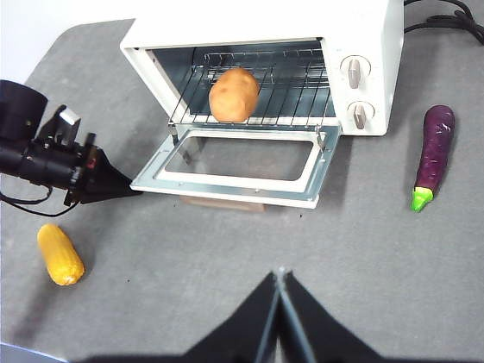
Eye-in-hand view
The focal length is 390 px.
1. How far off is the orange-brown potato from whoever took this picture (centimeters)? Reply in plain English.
Looks like 52.9 cm.
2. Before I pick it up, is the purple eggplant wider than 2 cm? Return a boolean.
True
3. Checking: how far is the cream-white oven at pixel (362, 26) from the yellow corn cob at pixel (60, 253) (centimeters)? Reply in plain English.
Roughly 53.4 cm.
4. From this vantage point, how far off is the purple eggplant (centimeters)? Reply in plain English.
Its depth is about 52.9 cm.
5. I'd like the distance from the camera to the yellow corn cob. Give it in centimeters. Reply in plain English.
59.8 cm, roughly.
